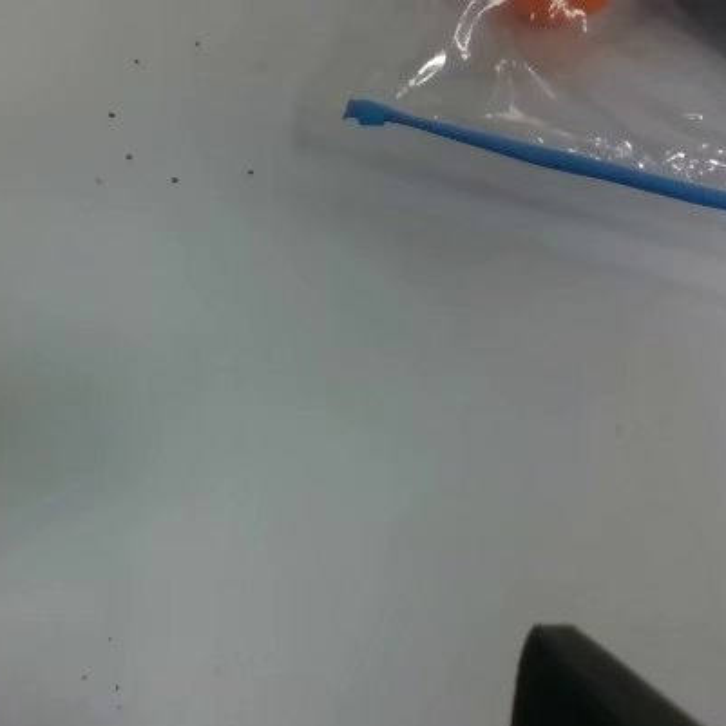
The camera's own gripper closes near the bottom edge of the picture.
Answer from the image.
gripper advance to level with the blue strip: 41.2 centimetres
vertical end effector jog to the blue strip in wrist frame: 1.7 centimetres up
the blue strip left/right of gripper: Right
